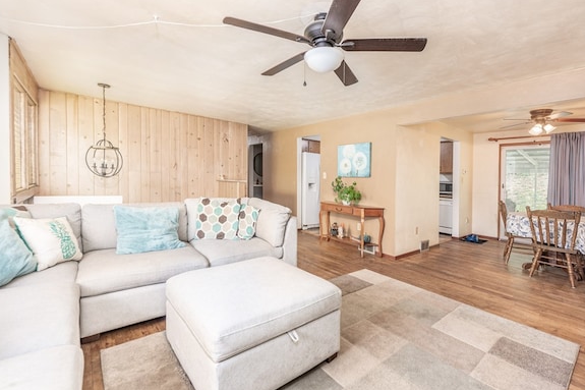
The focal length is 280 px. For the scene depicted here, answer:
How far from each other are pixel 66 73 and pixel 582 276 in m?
6.40

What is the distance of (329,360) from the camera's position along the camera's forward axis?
67.8 inches

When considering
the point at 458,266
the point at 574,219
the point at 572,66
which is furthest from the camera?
the point at 458,266

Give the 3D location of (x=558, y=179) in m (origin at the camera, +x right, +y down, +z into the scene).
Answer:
(4.52, -0.26, 4.55)

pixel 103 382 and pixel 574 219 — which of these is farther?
pixel 574 219

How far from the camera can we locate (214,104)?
13.7 ft

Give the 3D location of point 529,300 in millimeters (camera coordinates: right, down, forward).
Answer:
(2302, 1026, 2602)

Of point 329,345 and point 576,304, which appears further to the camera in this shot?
point 576,304

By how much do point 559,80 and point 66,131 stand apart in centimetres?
589

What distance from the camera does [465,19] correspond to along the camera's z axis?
1.82m

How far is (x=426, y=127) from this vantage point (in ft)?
14.7

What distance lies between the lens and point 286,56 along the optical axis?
245 cm

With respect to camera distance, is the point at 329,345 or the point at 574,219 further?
the point at 574,219

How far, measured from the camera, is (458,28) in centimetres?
192

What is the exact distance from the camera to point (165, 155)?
15.6 feet

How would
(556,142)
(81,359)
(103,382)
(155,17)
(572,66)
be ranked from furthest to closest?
1. (556,142)
2. (572,66)
3. (155,17)
4. (103,382)
5. (81,359)

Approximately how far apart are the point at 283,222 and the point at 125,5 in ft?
6.78

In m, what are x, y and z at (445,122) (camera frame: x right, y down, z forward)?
(2.69, -1.27, 4.77)

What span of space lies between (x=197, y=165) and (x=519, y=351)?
489 centimetres

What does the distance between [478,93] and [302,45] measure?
7.25 ft

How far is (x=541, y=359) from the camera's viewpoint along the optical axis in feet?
5.70

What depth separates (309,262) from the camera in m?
3.87

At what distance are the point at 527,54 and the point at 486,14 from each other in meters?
0.86
